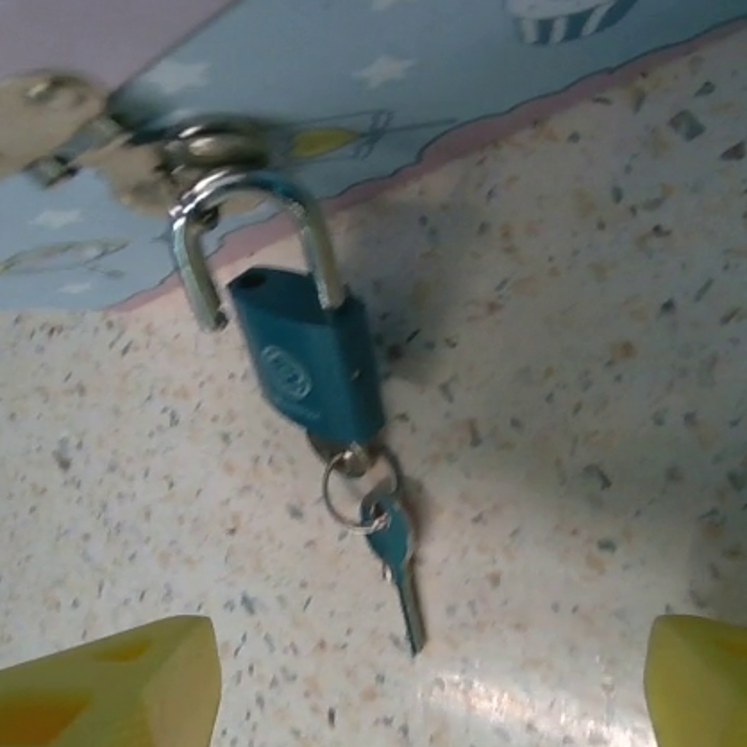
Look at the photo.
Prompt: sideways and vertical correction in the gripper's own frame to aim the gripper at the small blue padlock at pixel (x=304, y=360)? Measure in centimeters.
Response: left: 1.9 cm, up: 3.0 cm

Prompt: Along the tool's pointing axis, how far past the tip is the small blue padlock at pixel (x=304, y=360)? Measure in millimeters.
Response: ~29 mm

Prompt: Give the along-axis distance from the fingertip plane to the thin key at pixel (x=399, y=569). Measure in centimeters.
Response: ~3.0 cm

